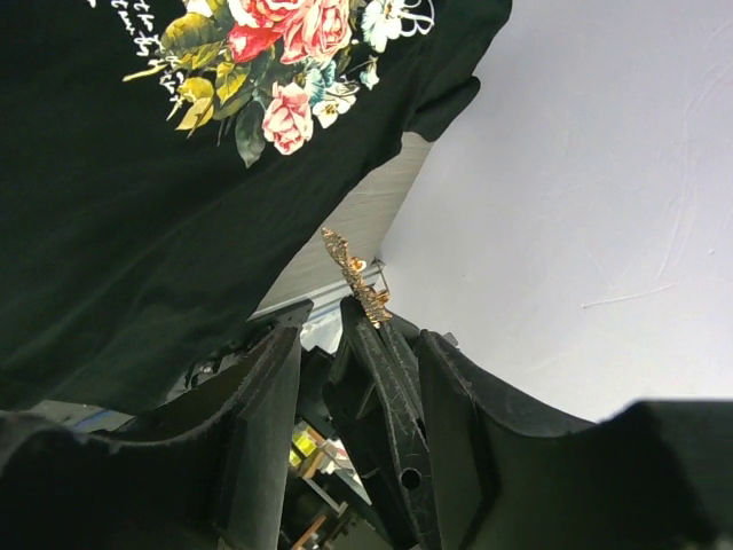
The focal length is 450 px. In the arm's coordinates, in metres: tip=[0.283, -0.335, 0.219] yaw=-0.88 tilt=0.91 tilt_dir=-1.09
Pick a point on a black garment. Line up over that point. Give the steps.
Black garment: at (143, 243)
Where the gripper would land: (33, 92)
Gap right in the picture ≈ -0.001 m
Gap up in the picture ≈ -0.121 m
Picture right, in the arm's axes = (cos(yaw), sin(yaw)) = (cos(-0.88), sin(-0.88)) = (0.637, -0.771)
Picture up, in the arm's axes = (-sin(yaw), cos(yaw)) = (0.771, 0.637)
Move = gap right × picture right + gap up × picture up = -0.001 × (0.637, -0.771) + (-0.121) × (0.771, 0.637) = (-0.094, -0.076) m
New position = tip + move = (0.283, -0.335) + (-0.094, -0.076) = (0.189, -0.411) m
Distance to move = √((-0.094)² + (-0.076)²) = 0.121 m
Lined up to begin with (within 0.02 m)? 0.121 ≥ 0.02, so no
